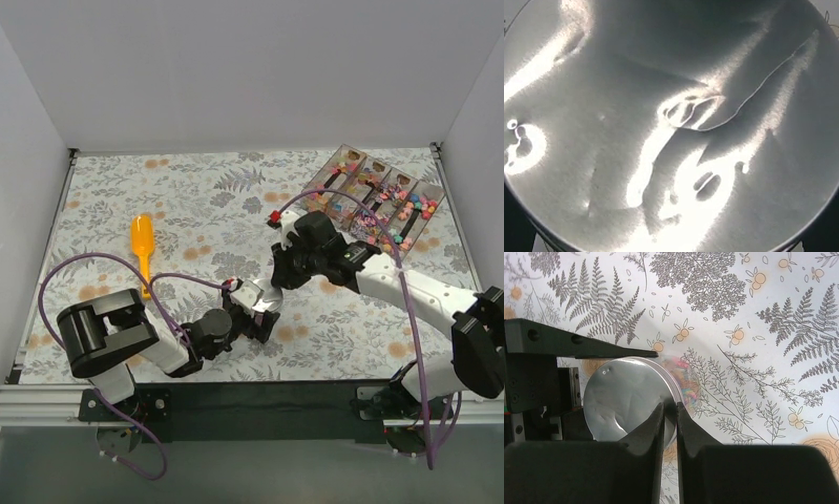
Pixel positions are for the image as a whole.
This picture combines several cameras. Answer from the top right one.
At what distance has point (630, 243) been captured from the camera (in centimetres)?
8.0

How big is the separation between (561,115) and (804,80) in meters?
0.054

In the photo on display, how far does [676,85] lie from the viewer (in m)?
0.093

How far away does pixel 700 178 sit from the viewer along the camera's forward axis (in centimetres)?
8.6

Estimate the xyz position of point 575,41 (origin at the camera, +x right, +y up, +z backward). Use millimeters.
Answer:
(-22, 20, -97)

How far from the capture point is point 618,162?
0.283ft

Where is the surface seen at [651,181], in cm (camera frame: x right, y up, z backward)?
(-0.4, -1.1, -8.5)

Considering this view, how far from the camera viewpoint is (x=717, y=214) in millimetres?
83

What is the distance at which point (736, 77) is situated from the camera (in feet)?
0.309

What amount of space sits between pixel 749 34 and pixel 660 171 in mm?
39

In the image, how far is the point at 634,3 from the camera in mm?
101

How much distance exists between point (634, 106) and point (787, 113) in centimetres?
3.3

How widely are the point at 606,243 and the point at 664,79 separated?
3.6 centimetres

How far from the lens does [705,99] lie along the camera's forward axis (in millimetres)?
92

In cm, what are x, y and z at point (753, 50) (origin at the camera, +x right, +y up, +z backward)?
(1.9, 1.8, -9.7)

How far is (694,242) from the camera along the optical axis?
81mm

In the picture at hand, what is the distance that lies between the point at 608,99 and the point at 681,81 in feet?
0.054
